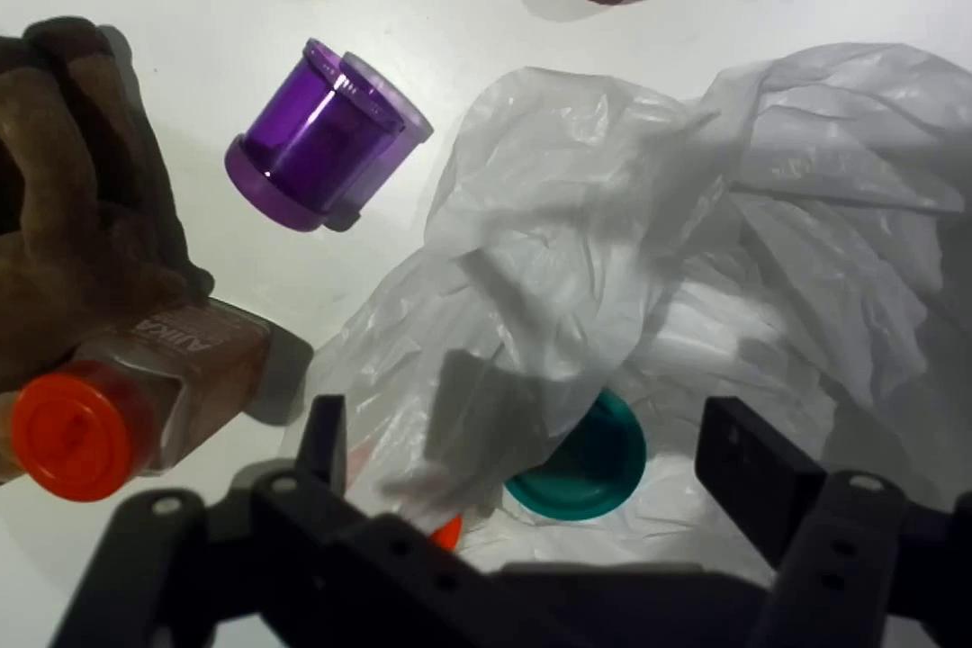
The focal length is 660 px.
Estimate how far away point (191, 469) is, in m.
0.328
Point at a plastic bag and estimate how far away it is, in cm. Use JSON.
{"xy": [696, 250], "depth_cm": 24.2}
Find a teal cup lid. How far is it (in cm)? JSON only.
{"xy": [571, 489], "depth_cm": 23.2}
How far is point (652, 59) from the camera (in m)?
0.241
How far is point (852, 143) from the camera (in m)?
0.214
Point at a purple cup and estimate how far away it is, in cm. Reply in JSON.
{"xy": [328, 124], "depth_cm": 23.3}
